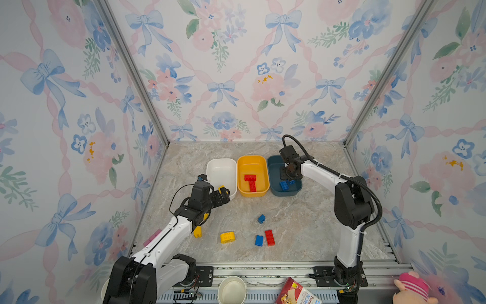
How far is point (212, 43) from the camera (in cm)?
83.1
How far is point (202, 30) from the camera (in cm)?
78.7
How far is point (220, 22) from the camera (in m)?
0.769
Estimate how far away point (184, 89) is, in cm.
98.6
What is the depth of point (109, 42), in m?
0.764
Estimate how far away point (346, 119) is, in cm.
113.0
